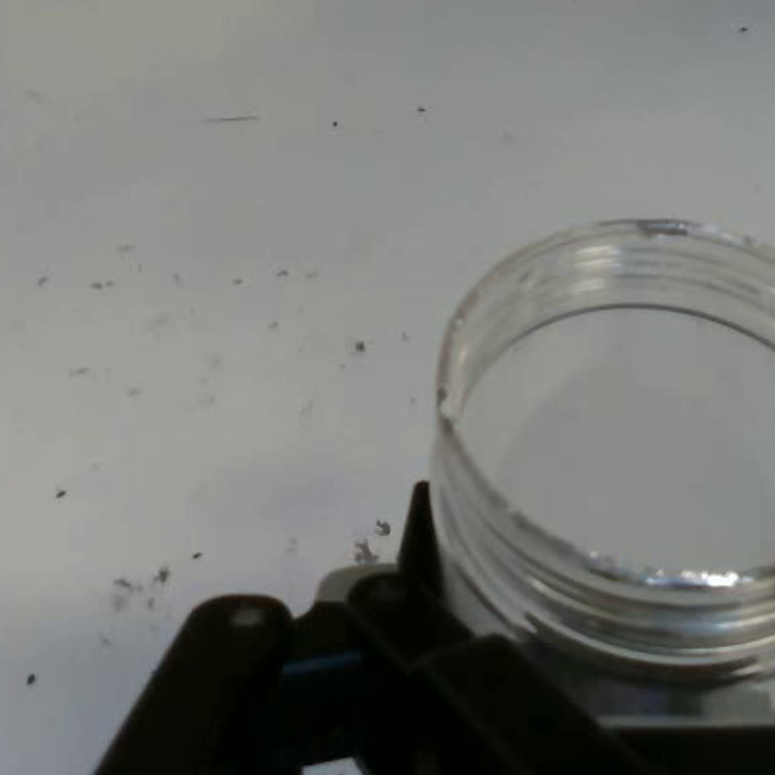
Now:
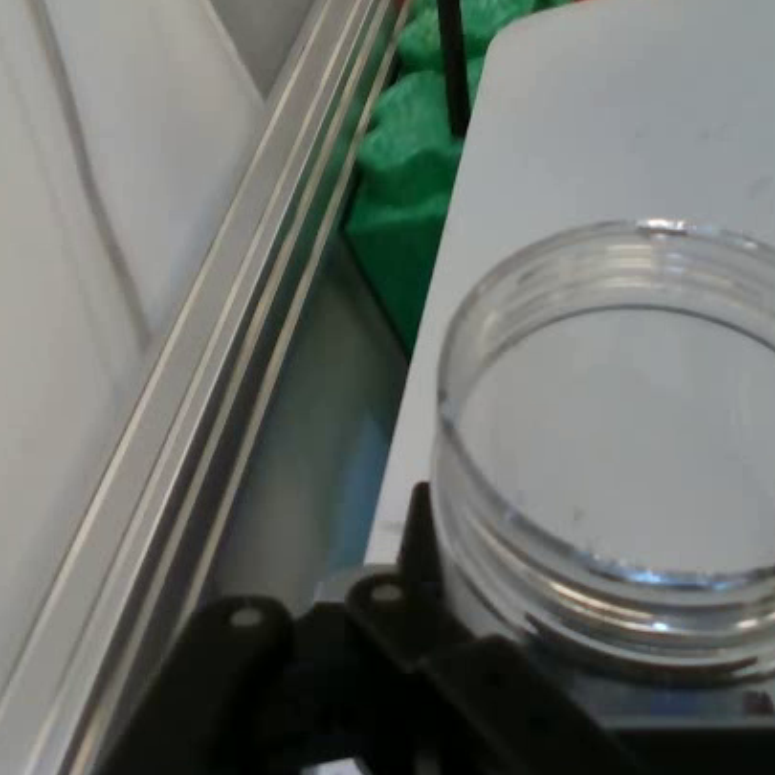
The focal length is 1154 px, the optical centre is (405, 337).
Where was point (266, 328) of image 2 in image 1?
out of view
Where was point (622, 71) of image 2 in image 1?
out of view
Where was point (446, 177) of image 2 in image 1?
out of view
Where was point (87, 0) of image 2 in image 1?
out of view
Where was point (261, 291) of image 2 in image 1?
out of view
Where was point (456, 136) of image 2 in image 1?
out of view
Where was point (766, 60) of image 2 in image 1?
out of view
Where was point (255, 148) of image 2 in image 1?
out of view
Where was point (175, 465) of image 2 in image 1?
out of view
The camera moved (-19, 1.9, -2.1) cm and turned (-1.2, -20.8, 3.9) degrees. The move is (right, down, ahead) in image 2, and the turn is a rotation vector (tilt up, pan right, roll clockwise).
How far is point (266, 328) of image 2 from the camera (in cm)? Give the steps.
Match in image 1: out of view, so can't triangulate
Estimated depth ≈ 69.5 cm
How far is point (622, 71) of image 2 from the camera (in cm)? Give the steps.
Match in image 1: out of view, so can't triangulate
Estimated depth ≈ 68.8 cm
